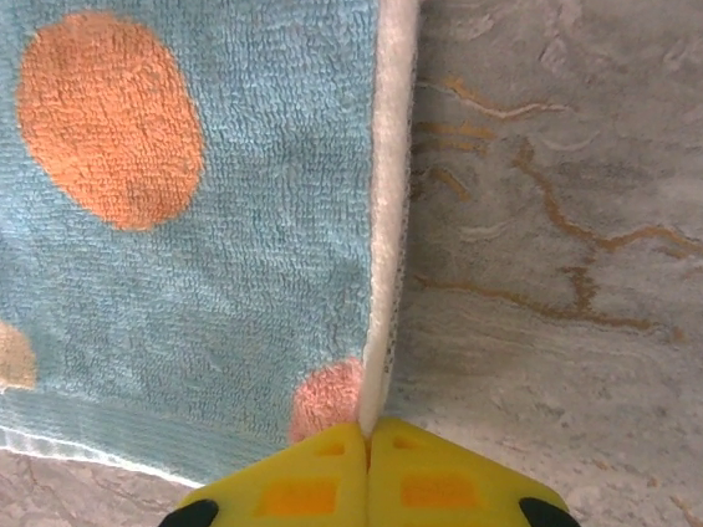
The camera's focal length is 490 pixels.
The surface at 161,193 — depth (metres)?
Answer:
0.106 metres
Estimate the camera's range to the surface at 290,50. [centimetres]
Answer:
8.9 centimetres
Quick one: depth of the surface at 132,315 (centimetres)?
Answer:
12.0 centimetres
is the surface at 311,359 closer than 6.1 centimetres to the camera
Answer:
no
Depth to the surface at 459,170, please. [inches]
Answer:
3.5 inches
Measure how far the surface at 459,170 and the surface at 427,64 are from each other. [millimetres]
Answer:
20 millimetres
